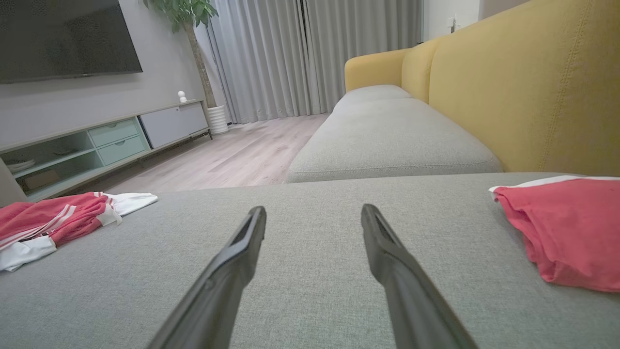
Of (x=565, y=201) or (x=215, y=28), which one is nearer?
(x=565, y=201)

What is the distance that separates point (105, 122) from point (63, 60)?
58.3 cm

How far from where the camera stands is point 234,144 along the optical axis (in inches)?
104.13

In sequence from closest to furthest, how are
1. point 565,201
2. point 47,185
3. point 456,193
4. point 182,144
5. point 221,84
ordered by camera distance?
point 565,201 < point 456,193 < point 47,185 < point 182,144 < point 221,84

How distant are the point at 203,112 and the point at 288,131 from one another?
109.6 centimetres

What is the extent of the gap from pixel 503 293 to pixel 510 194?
125 mm

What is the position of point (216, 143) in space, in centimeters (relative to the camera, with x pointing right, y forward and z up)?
(-111.7, 284.3, 59.9)

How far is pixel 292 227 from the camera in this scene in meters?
0.32

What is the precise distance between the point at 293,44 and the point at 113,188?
2907 millimetres

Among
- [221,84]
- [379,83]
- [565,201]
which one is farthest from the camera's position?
[221,84]

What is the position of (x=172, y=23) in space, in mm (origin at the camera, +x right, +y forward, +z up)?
(-1725, 2896, 2136)

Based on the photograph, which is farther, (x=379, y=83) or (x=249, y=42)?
(x=249, y=42)

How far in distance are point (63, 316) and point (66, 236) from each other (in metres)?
0.22

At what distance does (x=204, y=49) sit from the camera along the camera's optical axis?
353.1 cm

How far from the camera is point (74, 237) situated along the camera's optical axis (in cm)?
40.3

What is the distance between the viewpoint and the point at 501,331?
0.17m

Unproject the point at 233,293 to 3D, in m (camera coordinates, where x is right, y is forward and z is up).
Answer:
(-0.023, 0.071, -0.030)

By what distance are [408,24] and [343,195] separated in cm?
361.6

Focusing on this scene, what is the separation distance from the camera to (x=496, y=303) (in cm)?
18.9

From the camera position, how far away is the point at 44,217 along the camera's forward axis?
1.394 ft

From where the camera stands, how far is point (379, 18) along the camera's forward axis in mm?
3041

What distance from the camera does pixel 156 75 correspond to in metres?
2.68

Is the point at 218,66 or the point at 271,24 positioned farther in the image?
the point at 218,66
